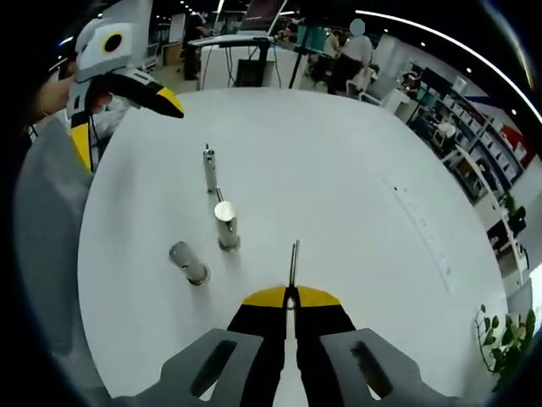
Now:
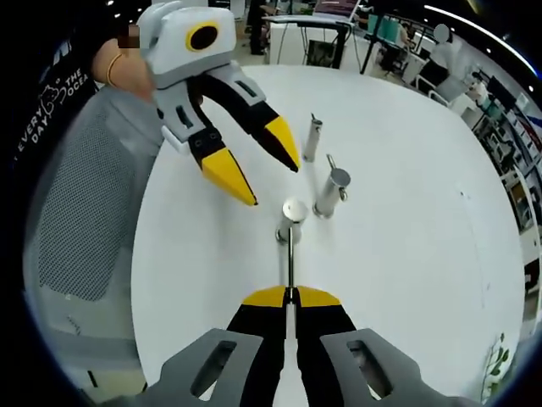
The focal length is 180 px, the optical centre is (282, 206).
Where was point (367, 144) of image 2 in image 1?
[281, 158]
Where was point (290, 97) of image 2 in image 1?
[205, 123]
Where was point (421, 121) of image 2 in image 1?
[346, 124]
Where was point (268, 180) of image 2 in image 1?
[180, 213]
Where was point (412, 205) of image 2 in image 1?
[337, 211]
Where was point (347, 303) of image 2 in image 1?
hidden
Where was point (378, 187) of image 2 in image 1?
[295, 201]
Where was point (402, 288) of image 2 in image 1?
hidden
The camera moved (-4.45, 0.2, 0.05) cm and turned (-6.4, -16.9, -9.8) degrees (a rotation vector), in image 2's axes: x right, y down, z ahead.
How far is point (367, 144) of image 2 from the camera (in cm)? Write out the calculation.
In image 1: (281, 158)
Lens distortion: too large to triangulate
Depth by eye: about 26.3 cm
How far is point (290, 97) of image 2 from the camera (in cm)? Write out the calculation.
In image 1: (205, 123)
Lens distortion: too large to triangulate
Depth by eye: about 31.6 cm
